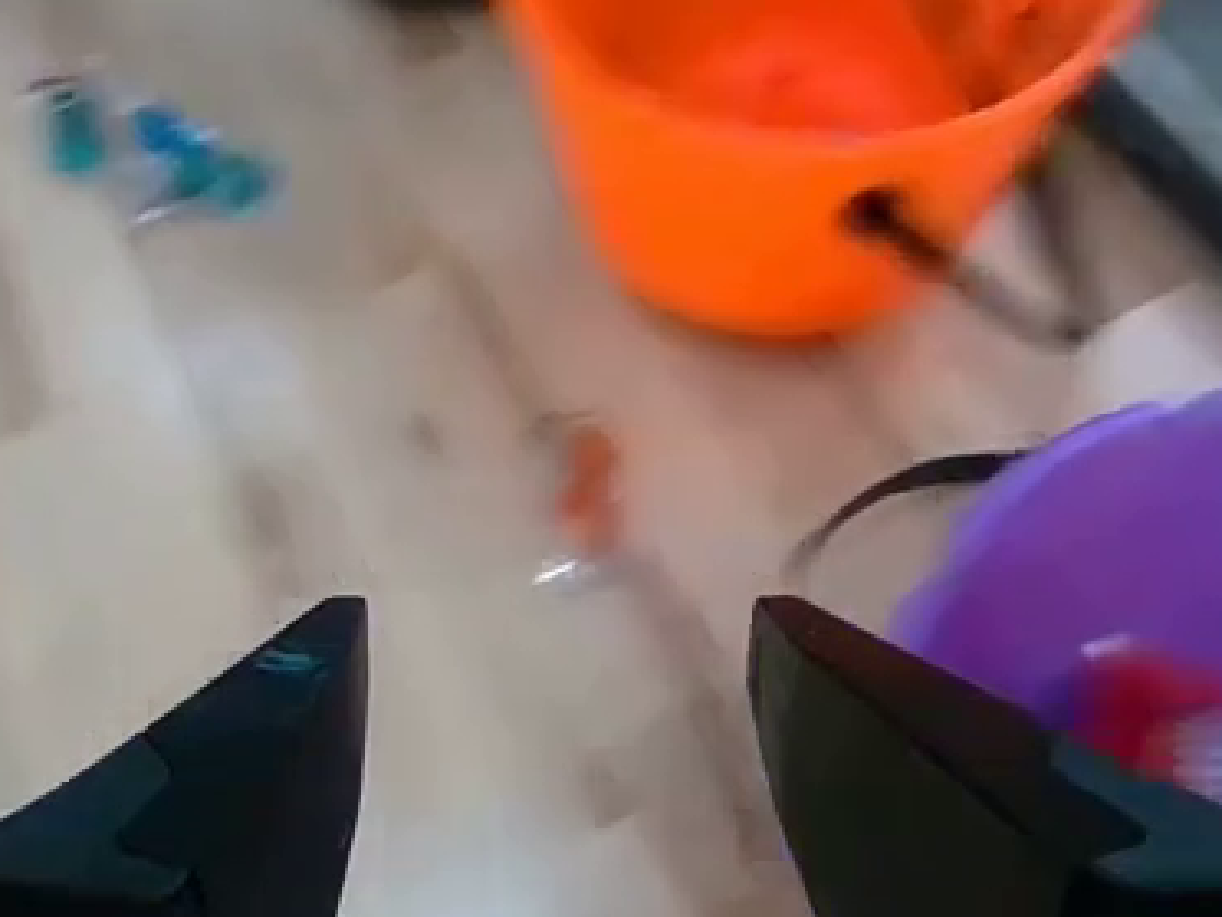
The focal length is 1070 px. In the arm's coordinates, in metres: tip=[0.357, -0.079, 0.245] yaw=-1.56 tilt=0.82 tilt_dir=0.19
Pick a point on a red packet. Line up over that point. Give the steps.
Red packet: at (1171, 721)
Spot straight below the gripper: (673, 874)
Gap right in the image ≈ 0.141 m
Gap up in the image ≈ 0.035 m
Image right, in the arm's axes = (cos(yaw), sin(yaw)) = (cos(-1.56), sin(-1.56)) = (0.011, -1.000)
Image up, in the arm's axes = (-sin(yaw), cos(yaw)) = (1.000, 0.011)
Move = gap right · image right + gap up · image up = 0.141 · (0.011, -1.000) + 0.035 · (1.000, 0.011) = (0.037, -0.141) m
New position = tip + move = (0.357, -0.079) + (0.037, -0.141) = (0.394, -0.220) m
Distance to move = √(0.037² + (-0.141)²) = 0.146 m
Already lined up (within 0.02 m)? 0.146 ≥ 0.02, so no
